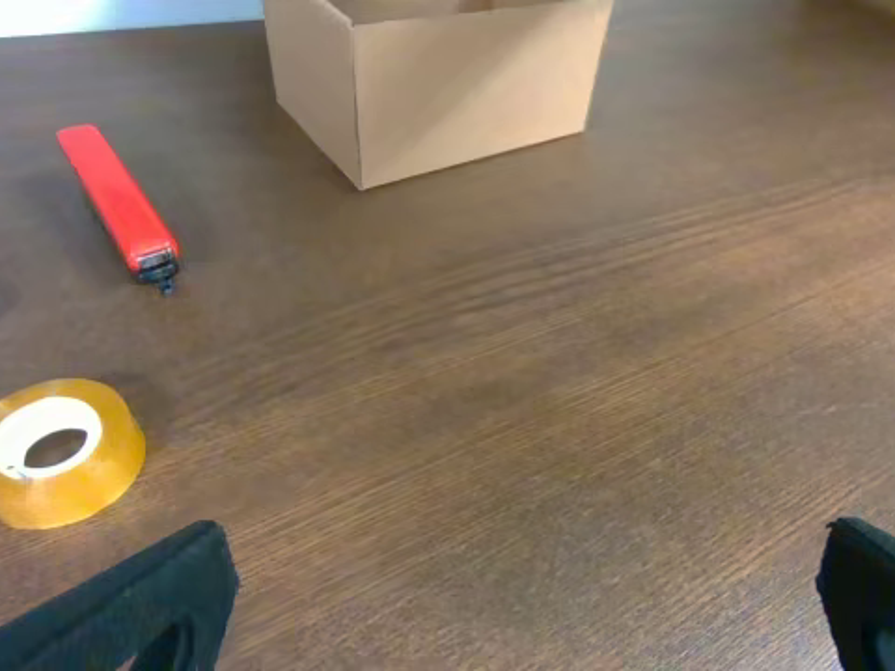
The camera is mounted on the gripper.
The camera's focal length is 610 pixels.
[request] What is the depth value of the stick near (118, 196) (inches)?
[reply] 11.5in or so.
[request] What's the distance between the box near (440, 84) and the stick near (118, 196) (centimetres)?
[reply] It comes to 18.3cm.
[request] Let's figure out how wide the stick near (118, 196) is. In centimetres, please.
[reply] About 2.3cm.
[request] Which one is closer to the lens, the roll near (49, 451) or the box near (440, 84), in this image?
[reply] The roll is closer.
